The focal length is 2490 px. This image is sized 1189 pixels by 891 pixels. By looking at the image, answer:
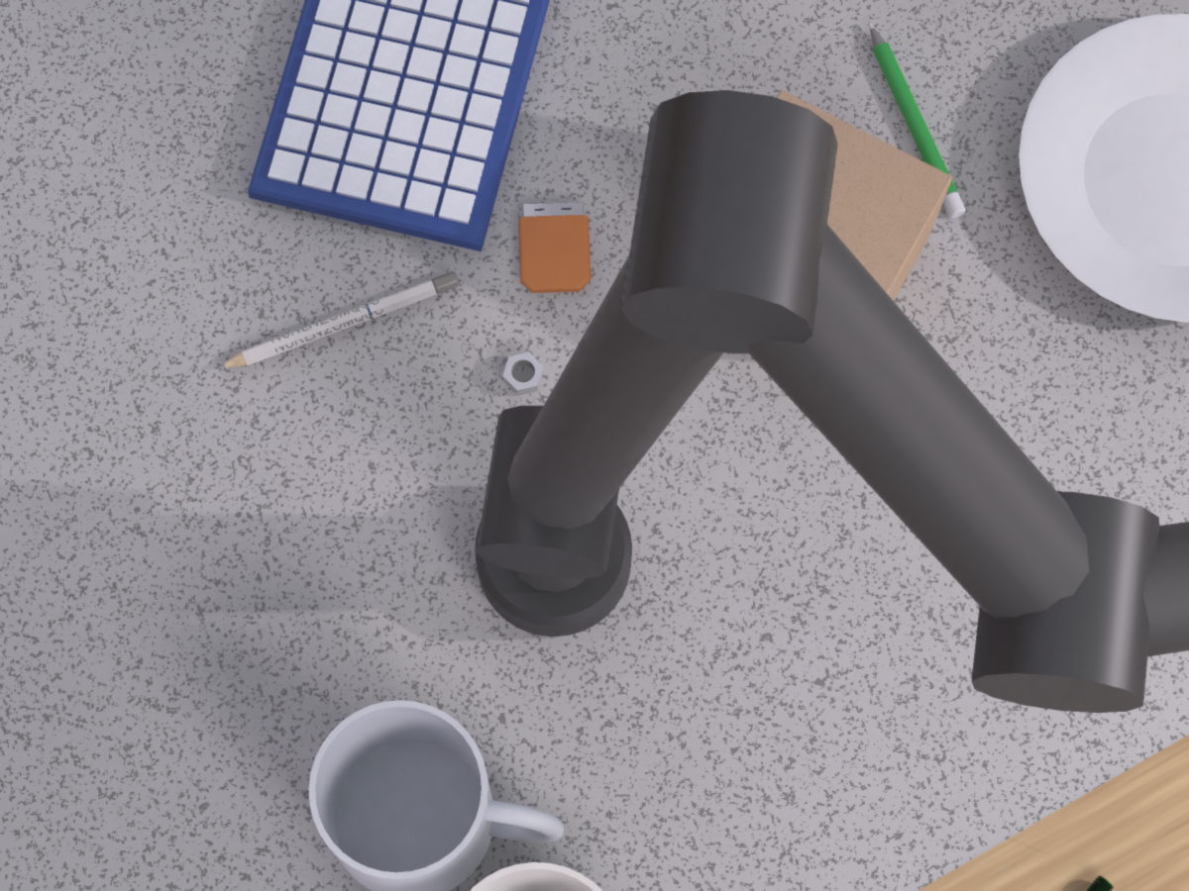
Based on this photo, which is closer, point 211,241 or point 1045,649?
point 1045,649

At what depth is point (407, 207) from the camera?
1.33 meters

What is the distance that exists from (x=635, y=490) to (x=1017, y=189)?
270mm

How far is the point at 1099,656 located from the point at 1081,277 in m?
0.49

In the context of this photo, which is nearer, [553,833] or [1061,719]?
[553,833]

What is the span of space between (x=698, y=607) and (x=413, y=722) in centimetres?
17.0

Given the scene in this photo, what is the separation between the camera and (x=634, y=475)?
4.307ft

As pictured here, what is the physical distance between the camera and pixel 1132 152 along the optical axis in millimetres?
1361

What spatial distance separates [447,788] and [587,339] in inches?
15.77

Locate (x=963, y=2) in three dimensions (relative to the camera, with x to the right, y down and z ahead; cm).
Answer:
(20.6, -24.8, 138.9)

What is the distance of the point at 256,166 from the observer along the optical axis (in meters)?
1.34

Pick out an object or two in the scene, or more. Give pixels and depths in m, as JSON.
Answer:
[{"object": "pencil", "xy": [344, 320], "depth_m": 1.326}, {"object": "mug", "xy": [411, 800], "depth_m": 1.261}]

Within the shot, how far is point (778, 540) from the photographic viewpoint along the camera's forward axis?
130.4cm

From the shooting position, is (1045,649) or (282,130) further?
(282,130)

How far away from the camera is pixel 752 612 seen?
1293mm

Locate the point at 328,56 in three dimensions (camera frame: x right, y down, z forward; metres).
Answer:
(-0.146, -0.213, 1.361)

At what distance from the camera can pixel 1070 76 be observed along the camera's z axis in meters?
1.36

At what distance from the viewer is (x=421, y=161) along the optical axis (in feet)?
4.40
